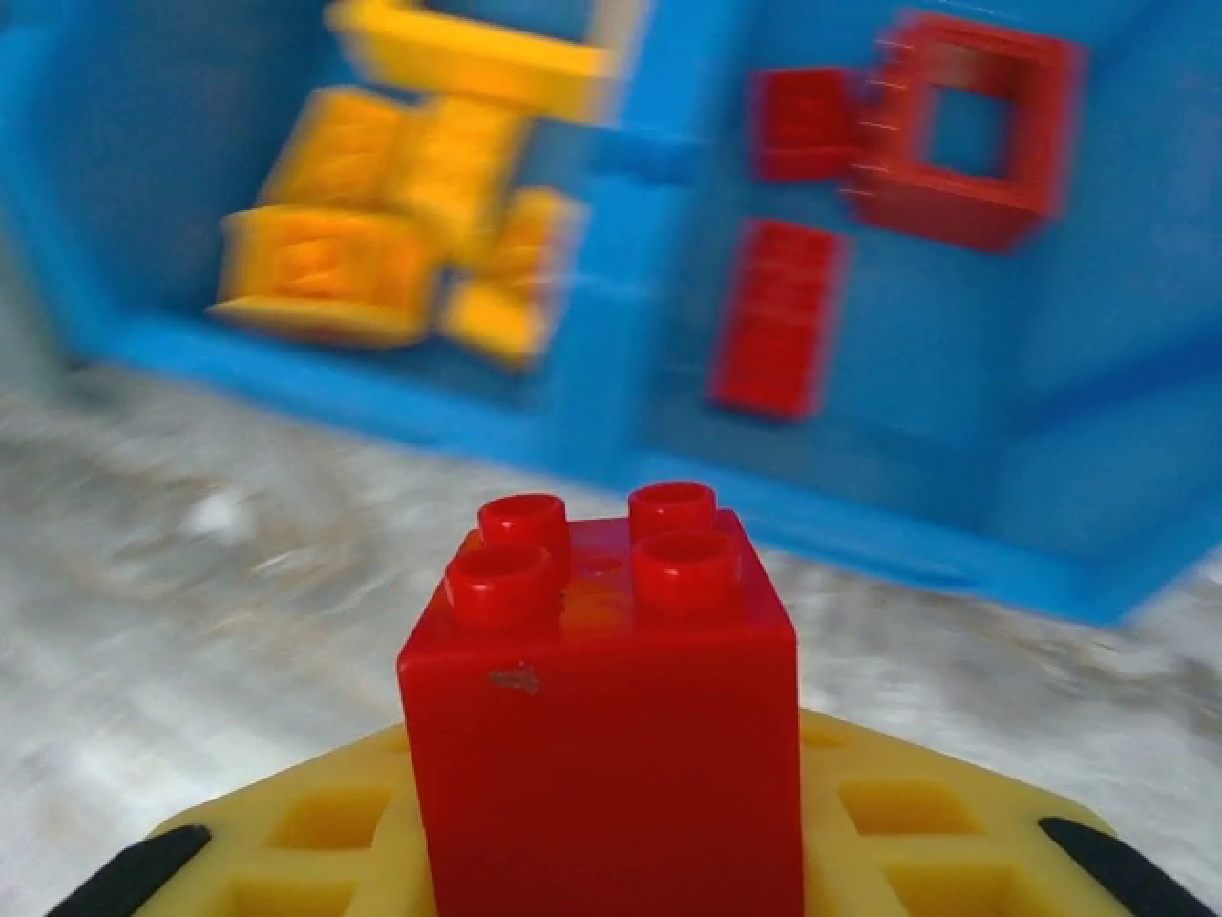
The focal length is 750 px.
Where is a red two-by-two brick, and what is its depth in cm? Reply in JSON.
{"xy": [600, 669], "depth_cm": 5.6}
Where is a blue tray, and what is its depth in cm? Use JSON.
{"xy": [1016, 440], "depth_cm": 25.3}
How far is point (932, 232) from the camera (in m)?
0.27
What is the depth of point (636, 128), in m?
0.16
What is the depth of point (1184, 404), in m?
0.18
